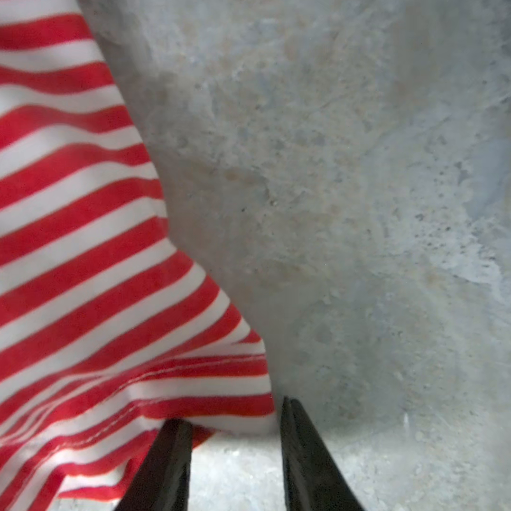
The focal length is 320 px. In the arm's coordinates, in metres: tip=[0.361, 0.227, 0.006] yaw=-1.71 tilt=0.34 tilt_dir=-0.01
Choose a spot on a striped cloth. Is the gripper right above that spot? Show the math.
Striped cloth: pixel (79, 340)
Where the gripper would land: (229, 417)
Gap right in the picture ~ -0.036 m
Gap up in the picture ~ 0.027 m
Picture right, in the arm's axes = (cos(yaw), sin(yaw)) = (cos(-1.71), sin(-1.71)) = (-0.139, -0.990)
Picture up, in the arm's axes = (-sin(yaw), cos(yaw)) = (0.990, -0.139)
Move = gap right * picture right + gap up * picture up = -0.036 * (-0.139, -0.990) + 0.027 * (0.990, -0.139) = (0.032, 0.032) m
New position = tip + move = (0.361, 0.227) + (0.032, 0.032) = (0.393, 0.259) m
Distance to move = sqrt(0.032**2 + 0.032**2) = 0.045 m
Lined up (within 0.02 m)? 0.045 >= 0.02, so no
